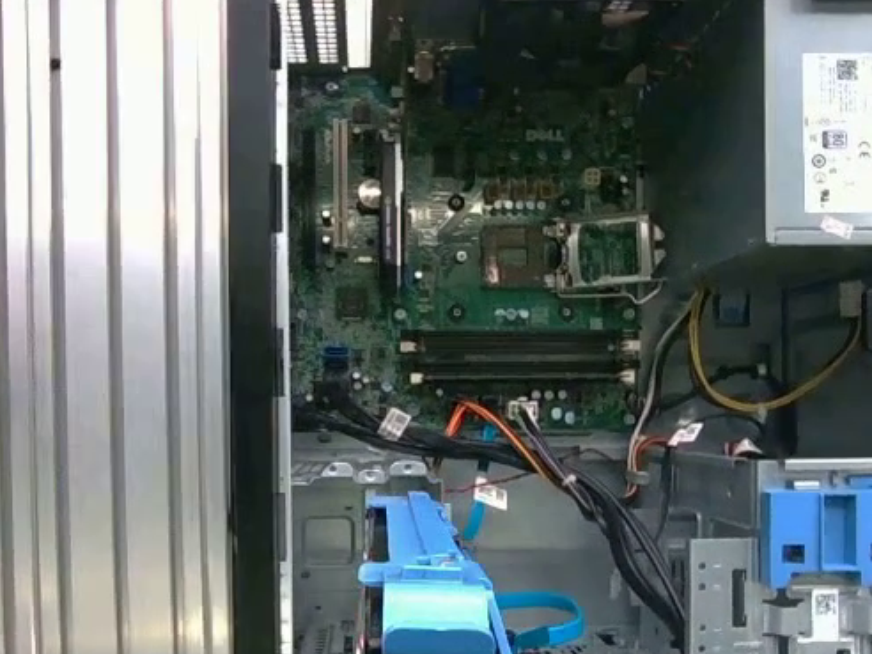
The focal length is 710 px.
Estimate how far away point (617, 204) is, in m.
0.478
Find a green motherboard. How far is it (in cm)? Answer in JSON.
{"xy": [472, 247], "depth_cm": 47.8}
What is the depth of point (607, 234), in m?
0.479
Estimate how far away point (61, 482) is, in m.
0.495
